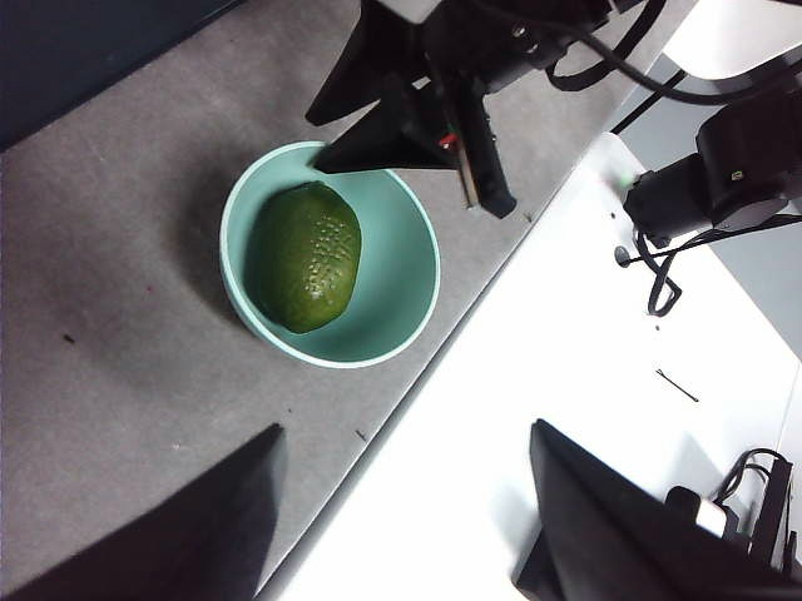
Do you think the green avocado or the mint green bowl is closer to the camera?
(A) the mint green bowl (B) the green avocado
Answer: (B)
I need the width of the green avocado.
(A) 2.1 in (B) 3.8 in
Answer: (A)
